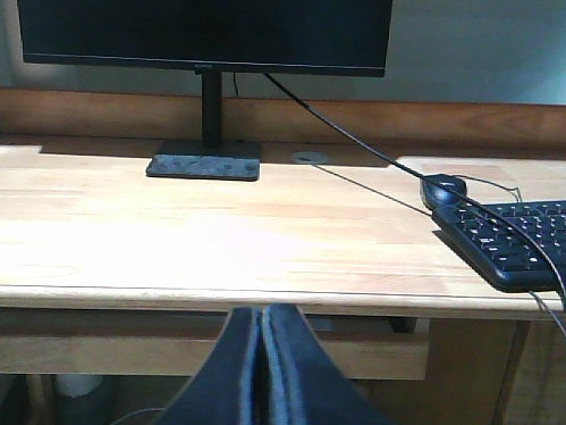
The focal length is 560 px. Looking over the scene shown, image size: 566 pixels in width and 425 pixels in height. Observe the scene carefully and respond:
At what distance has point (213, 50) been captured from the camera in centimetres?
83.0

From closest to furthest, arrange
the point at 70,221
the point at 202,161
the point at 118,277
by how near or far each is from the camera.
1. the point at 118,277
2. the point at 70,221
3. the point at 202,161

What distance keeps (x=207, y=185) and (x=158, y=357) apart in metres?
0.30

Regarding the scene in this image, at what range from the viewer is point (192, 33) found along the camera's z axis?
0.82 metres

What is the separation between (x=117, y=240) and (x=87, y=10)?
1.195ft

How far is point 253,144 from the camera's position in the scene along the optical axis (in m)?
1.00

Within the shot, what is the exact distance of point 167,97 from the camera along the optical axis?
3.303 ft

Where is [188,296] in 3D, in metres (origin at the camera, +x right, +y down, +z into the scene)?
(-0.094, 0.084, 0.560)

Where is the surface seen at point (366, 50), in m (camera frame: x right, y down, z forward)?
(0.124, -0.239, 0.834)

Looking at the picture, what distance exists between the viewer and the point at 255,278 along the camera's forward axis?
0.59m

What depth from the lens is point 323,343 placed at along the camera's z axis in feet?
1.98

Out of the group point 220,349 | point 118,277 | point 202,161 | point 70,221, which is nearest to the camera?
point 220,349

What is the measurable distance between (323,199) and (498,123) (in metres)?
0.46

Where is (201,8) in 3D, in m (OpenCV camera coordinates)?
(-0.117, -0.294, 0.806)

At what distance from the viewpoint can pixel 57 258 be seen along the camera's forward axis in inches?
23.90

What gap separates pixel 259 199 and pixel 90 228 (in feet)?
0.76

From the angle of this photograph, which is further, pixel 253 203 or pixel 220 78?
pixel 220 78

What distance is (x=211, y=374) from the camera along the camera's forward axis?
0.09m

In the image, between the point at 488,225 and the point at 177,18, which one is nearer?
the point at 488,225

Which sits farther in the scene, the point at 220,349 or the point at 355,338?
the point at 355,338

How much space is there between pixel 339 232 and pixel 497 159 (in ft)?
1.46

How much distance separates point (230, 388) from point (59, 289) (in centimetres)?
52.1

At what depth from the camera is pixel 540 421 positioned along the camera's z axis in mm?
675
